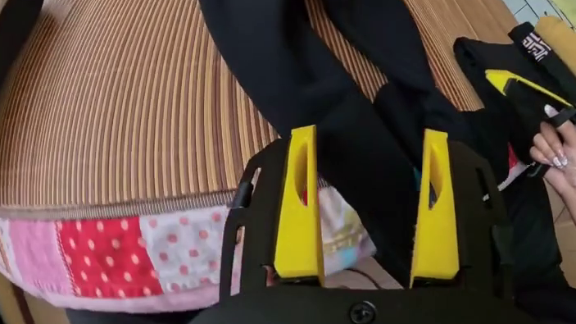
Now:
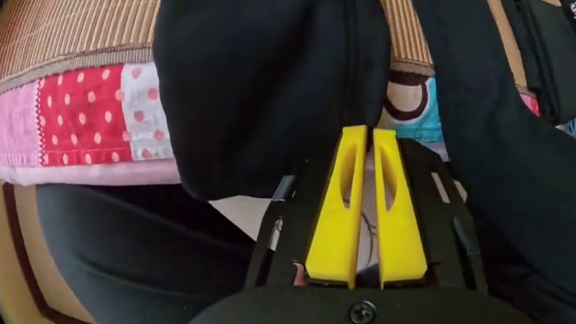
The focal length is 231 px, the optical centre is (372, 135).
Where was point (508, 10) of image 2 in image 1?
[465, 68]
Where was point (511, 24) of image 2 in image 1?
[470, 81]
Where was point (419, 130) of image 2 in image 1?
hidden
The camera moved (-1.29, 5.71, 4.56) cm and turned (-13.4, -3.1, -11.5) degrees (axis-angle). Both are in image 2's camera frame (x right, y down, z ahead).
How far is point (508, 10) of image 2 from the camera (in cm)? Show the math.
Match in image 1: (465, 68)
Lens distortion: too large to triangulate
Estimated depth ≈ 44.9 cm
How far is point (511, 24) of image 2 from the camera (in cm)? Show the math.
Match in image 1: (470, 81)
Lens distortion: too large to triangulate
Estimated depth ≈ 45.6 cm
